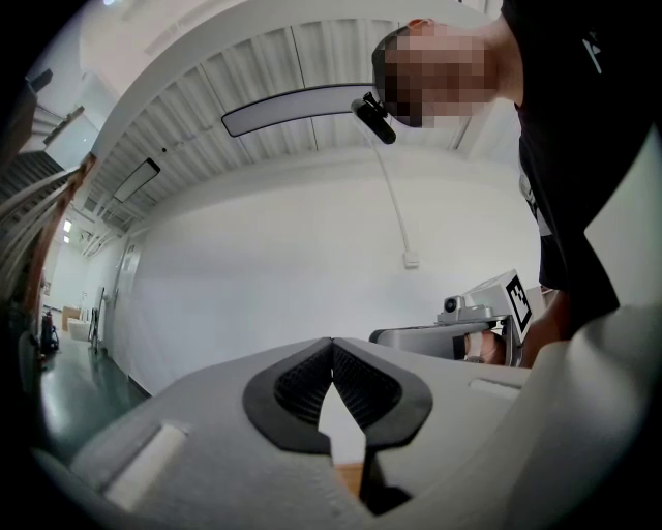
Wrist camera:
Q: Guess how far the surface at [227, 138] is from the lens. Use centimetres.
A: 117.8 cm
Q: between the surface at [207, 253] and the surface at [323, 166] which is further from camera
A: the surface at [323, 166]
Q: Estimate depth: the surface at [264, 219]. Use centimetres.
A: 118.9 cm
